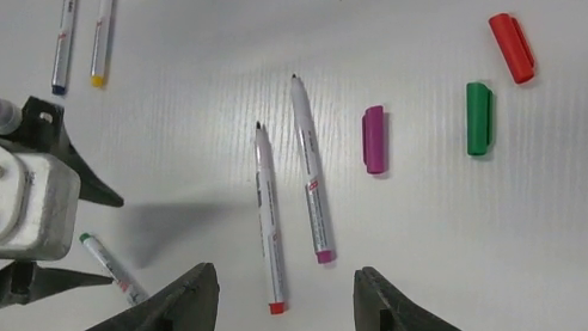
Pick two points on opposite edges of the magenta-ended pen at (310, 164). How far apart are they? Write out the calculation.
True size ≈ 13.1 cm
Edges: (296, 75), (326, 262)
Size in the image = sqrt((326 - 296)^2 + (262 - 75)^2) = 189 px
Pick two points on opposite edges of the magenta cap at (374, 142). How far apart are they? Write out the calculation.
True size ≈ 4.2 cm
Edges: (372, 107), (376, 174)
Size in the image = sqrt((376 - 372)^2 + (174 - 107)^2) = 67 px
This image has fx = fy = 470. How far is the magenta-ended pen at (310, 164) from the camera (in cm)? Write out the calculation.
Depth = focal length * true size / size in the image = 470 * 13.1 / 189 = 32.6 cm
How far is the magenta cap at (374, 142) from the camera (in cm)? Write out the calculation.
Depth = focal length * true size / size in the image = 470 * 4.2 / 67 = 29.5 cm
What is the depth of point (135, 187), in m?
0.38
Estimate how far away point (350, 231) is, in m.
0.30
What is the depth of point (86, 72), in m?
0.41
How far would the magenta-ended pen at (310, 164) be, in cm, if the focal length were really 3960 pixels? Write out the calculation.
Depth = focal length * true size / size in the image = 3960 * 13.1 / 189 = 274.5 cm
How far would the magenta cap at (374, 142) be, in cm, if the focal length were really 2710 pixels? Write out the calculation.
Depth = focal length * true size / size in the image = 2710 * 4.2 / 67 = 169.9 cm
